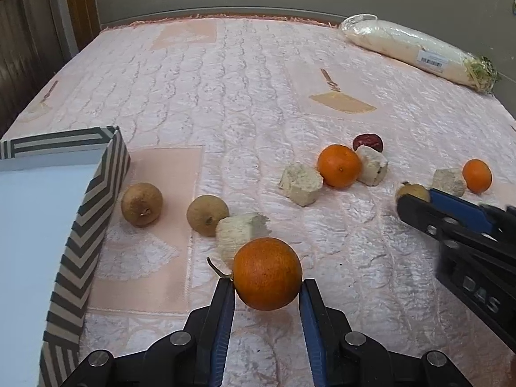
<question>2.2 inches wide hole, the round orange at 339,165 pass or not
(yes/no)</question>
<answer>Yes</answer>
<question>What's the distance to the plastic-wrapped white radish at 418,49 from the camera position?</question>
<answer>13.4 inches</answer>
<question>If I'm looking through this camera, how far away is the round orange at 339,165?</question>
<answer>7.3 inches</answer>
